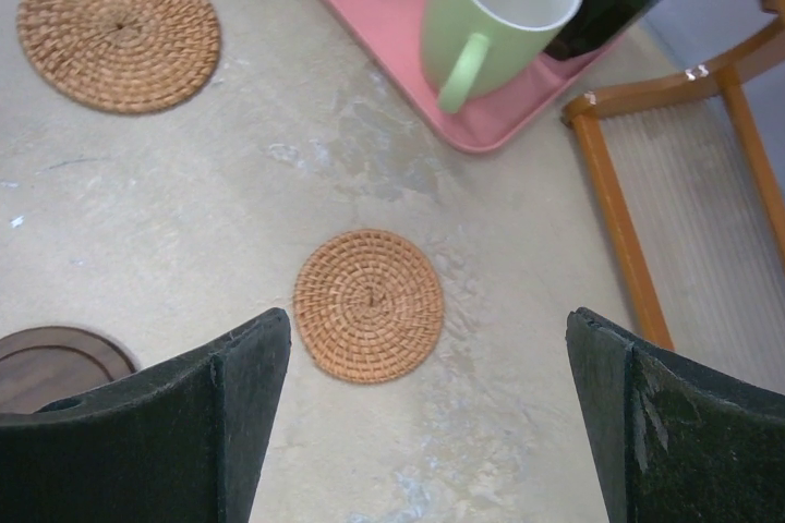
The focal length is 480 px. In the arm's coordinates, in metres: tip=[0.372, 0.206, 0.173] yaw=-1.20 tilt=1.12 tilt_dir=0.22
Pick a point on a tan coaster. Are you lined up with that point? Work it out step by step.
Tan coaster: at (367, 300)
Going straight down, the gripper lands at: (358, 343)
Gap right in the image ≈ 0.005 m
Gap up in the image ≈ 0.027 m
Image right, in the arm's axes = (cos(yaw), sin(yaw)) = (cos(-1.20), sin(-1.20)) = (0.362, -0.932)
Image up, in the arm's axes = (-sin(yaw), cos(yaw)) = (0.932, 0.362)
Move = gap right × image right + gap up × image up = 0.005 × (0.362, -0.932) + 0.027 × (0.932, 0.362) = (0.027, 0.005) m
Target = tip + move = (0.372, 0.206) + (0.027, 0.005) = (0.399, 0.211) m
Length of the move = √(0.027² + 0.005²) = 0.027 m
Lined up (within 0.02 m)? 0.027 ≥ 0.02, so no
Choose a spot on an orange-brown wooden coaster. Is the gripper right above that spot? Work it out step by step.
Orange-brown wooden coaster: at (47, 364)
Going straight down, the gripper lands at: (358, 343)
Gap right in the image ≈ -0.166 m
Gap up in the image ≈ -0.014 m
Image right, in the arm's axes = (cos(yaw), sin(yaw)) = (cos(-1.20), sin(-1.20)) = (0.362, -0.932)
Image up, in the arm's axes = (-sin(yaw), cos(yaw)) = (0.932, 0.362)
Move = gap right × image right + gap up × image up = -0.166 × (0.362, -0.932) + (-0.014) × (0.932, 0.362) = (-0.073, 0.150) m
Target = tip + move = (0.372, 0.206) + (-0.073, 0.150) = (0.299, 0.356) m
Length of the move = √((-0.073)² + 0.150²) = 0.167 m
Lined up (within 0.02 m)? 0.167 ≥ 0.02, so no
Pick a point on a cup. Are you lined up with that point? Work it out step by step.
Cup: at (486, 37)
Going straight down, the gripper lands at: (358, 343)
Gap right in the image ≈ 0.052 m
Gap up in the image ≈ 0.162 m
Image right, in the arm's axes = (cos(yaw), sin(yaw)) = (cos(-1.20), sin(-1.20)) = (0.362, -0.932)
Image up, in the arm's axes = (-sin(yaw), cos(yaw)) = (0.932, 0.362)
Move = gap right × image right + gap up × image up = 0.052 × (0.362, -0.932) + 0.162 × (0.932, 0.362) = (0.170, 0.010) m
Target = tip + move = (0.372, 0.206) + (0.170, 0.010) = (0.542, 0.216) m
Length of the move = √(0.170² + 0.010²) = 0.170 m
Lined up (within 0.02 m)? 0.170 ≥ 0.02, so no
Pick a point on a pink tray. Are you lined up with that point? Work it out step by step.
Pink tray: at (476, 130)
Going straight down, the gripper lands at: (358, 343)
Gap right in the image ≈ 0.082 m
Gap up in the image ≈ 0.156 m
Image right, in the arm's axes = (cos(yaw), sin(yaw)) = (cos(-1.20), sin(-1.20)) = (0.362, -0.932)
Image up, in the arm's axes = (-sin(yaw), cos(yaw)) = (0.932, 0.362)
Move = gap right × image right + gap up × image up = 0.082 × (0.362, -0.932) + 0.156 × (0.932, 0.362) = (0.175, -0.020) m
Target = tip + move = (0.372, 0.206) + (0.175, -0.020) = (0.547, 0.186) m
Length of the move = √(0.175² + (-0.020)²) = 0.176 m
Lined up (within 0.02 m)? 0.176 ≥ 0.02, so no
